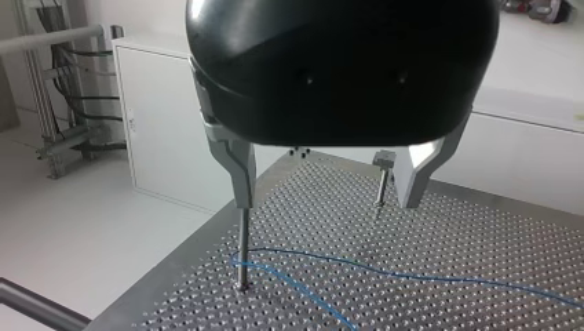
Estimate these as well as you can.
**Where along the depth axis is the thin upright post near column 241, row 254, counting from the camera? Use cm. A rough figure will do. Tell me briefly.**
Somewhere near 55 cm.

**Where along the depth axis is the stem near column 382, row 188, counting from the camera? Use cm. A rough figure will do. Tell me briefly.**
Somewhere near 79 cm.

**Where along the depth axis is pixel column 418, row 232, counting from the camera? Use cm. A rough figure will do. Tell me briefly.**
Somewhere near 74 cm.

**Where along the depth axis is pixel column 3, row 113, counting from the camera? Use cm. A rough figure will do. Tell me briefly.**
Somewhere near 244 cm.

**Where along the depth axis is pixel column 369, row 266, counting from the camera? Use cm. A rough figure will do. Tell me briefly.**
Somewhere near 64 cm.

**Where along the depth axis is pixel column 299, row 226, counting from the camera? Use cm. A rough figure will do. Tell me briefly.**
Somewhere near 73 cm.

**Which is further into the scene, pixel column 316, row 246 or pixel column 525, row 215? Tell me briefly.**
That's pixel column 525, row 215.

